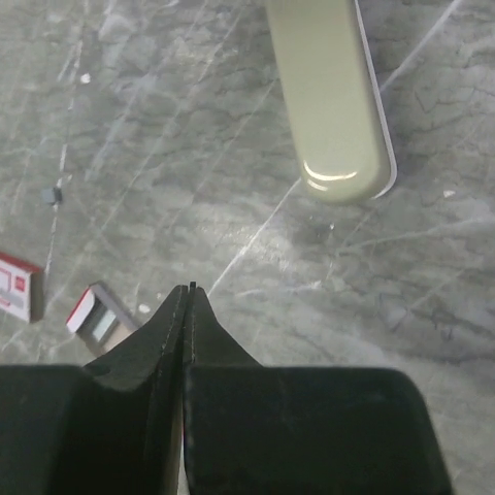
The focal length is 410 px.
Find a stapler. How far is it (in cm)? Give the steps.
Pixel: (335, 103)
Opposite edges: (286, 107), (378, 86)
Size in the image = sqrt((378 - 286)^2 + (107 - 86)^2) = 94 px
Real size ≈ 3.0 cm
Depth = focal length * real size / size in the image = 410 * 3.0 / 94 = 13.1 cm
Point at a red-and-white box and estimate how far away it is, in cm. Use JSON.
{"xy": [5, 281], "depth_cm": 29.3}
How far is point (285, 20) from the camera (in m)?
0.141
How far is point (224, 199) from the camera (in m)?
0.211
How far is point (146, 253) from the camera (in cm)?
24.1
